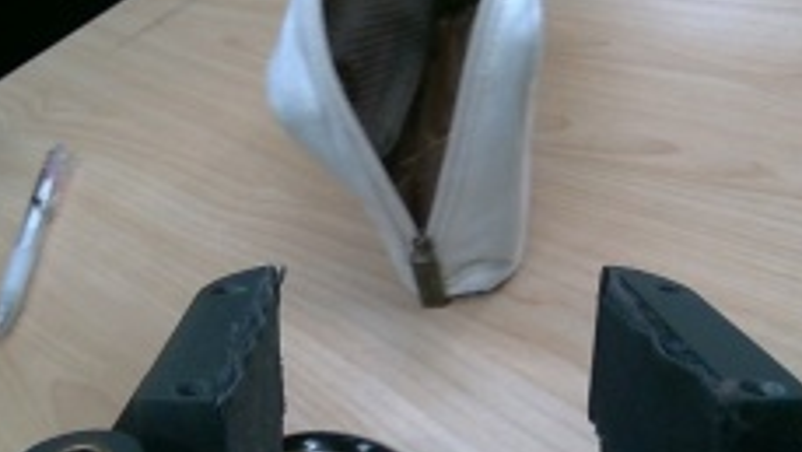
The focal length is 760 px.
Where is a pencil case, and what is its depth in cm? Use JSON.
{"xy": [401, 75], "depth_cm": 29.7}
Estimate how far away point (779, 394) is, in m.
0.070
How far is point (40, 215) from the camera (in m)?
0.393
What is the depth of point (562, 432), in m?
0.230
